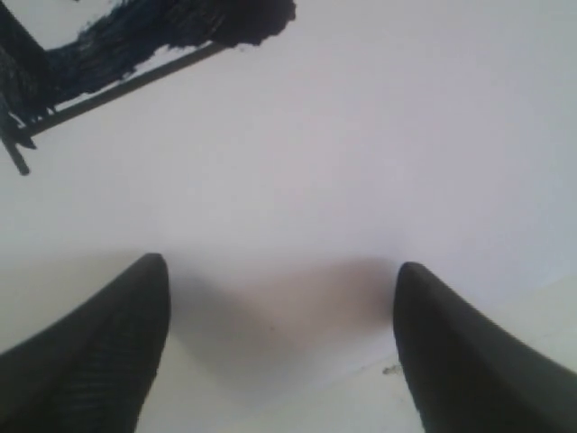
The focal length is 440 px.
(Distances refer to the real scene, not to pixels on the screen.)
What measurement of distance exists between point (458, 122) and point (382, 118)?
2.2 centimetres

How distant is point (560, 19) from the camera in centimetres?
12.4

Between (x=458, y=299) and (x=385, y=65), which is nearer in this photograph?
(x=458, y=299)

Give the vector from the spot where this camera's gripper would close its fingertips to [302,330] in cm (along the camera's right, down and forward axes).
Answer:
(0.5, 0.7, 0.9)

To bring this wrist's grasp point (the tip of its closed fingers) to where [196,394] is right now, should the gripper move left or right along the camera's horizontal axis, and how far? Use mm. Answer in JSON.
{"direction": "left", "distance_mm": 25}

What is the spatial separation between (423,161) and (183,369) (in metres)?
0.091

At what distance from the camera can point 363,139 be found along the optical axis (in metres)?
0.125

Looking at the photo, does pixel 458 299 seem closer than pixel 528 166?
Yes

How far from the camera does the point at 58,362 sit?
0.232ft

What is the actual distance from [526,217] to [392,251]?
4.0 centimetres

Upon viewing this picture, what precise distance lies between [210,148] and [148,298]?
0.044m

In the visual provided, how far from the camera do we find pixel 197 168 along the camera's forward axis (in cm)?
12.3

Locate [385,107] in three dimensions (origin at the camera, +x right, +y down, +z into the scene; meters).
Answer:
(0.027, -0.025, 0.125)

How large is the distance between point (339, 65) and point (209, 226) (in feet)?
0.189

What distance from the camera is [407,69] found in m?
0.124

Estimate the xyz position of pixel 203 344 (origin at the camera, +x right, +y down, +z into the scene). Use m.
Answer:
(-0.024, 0.042, 0.128)

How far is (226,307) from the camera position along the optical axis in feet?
0.418

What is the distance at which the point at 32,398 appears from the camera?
0.198ft

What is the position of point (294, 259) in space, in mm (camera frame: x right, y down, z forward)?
(2, 18, 127)

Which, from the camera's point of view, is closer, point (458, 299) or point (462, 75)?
point (458, 299)

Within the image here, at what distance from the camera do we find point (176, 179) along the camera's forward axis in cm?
12.3

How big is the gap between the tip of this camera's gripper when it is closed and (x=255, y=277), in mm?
14

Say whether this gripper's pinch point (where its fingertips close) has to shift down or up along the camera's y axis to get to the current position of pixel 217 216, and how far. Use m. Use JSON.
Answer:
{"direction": "up", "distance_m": 0.026}

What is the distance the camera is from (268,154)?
12.4cm
